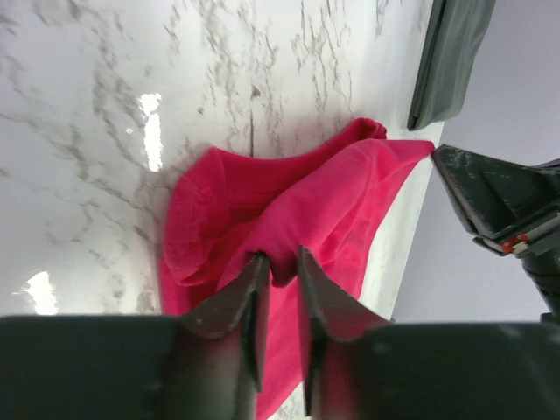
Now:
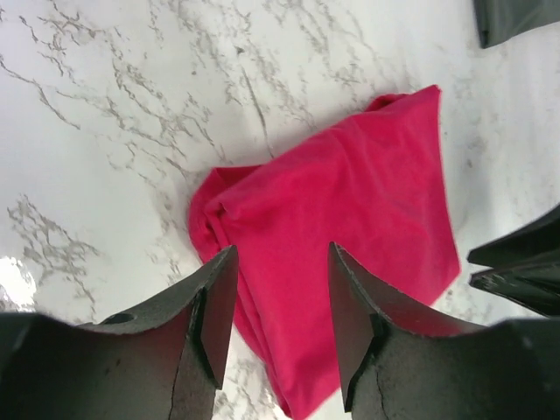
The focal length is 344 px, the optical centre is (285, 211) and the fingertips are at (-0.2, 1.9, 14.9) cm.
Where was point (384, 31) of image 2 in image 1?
[364, 98]
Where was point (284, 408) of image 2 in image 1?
out of view
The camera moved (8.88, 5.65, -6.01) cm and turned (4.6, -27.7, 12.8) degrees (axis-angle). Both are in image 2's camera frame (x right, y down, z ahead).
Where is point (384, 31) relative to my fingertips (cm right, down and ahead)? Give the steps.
Same point in image 1: (364, 98)
Lens distortion: small
Without the rotation = (364, 98) rotated by (-4.6, 27.7, -12.8) degrees = (538, 65)
Parallax in x = 538 - 384 = 154 px
Pixels from centre = 538 - 285 = 253 px
Depth = (focal length · move right - pixels from centre · move ahead) / parallax = (344 · 8.88 - 253 · (-6.01)) / 154 = (3054.72 - (-1520.53)) / 154 = 4575.25 / 154 = 29.7 cm
Right of the camera ≈ 8.7 cm
Down from the camera ≈ -15.8 cm
From the fingertips = (right, down, depth) - fingertips = (8.7, -15.8, 29.7) - (-0.2, 1.9, 14.9) = (8.9, -17.7, 14.8) cm
Between the fingers? no
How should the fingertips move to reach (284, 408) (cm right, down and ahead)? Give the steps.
Same point in image 1: out of view, so can't triangulate
Estimated depth ≈ 26.3 cm
Right of the camera ≈ 0.0 cm
Down from the camera ≈ 15.2 cm
From the fingertips = (right, down, depth) - fingertips = (0.0, 15.2, 26.3) - (-0.2, 1.9, 14.9) = (0.2, 13.3, 11.4) cm
Between the fingers? no
